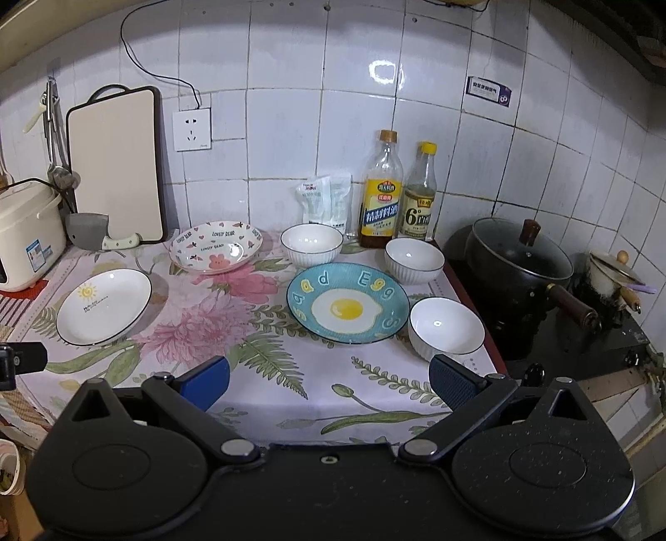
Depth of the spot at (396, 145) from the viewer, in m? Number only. 0.610
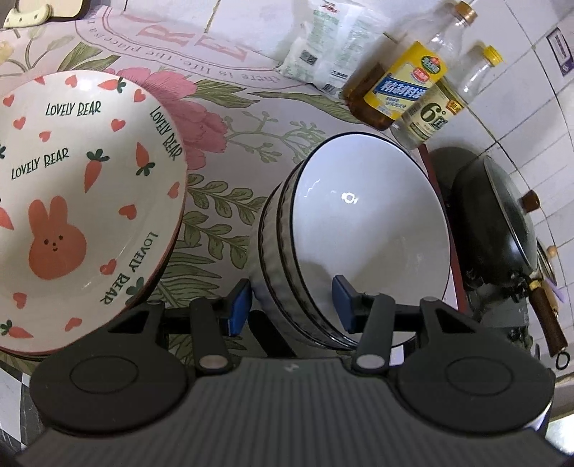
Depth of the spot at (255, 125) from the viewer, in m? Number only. 0.274
